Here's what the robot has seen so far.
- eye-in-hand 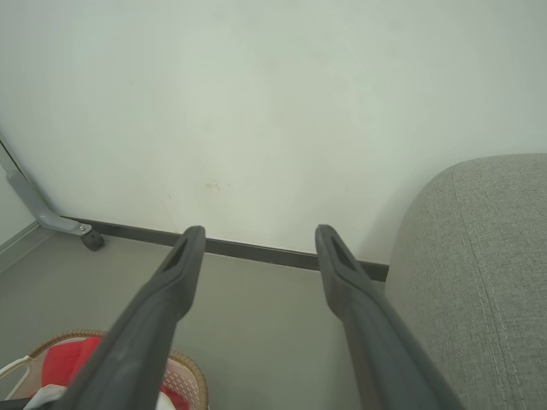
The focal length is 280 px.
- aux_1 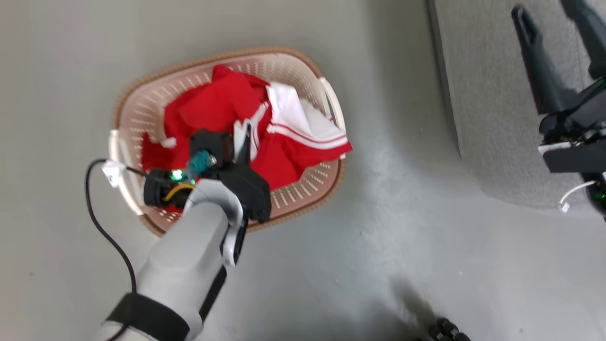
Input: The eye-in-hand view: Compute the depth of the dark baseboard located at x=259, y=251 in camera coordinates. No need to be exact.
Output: 64 cm.
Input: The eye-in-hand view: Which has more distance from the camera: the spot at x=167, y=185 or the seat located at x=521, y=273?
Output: The spot at x=167, y=185.
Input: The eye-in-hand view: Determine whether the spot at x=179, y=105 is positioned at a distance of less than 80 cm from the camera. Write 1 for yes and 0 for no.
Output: 1
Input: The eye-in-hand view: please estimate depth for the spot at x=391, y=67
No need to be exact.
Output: 36 cm.
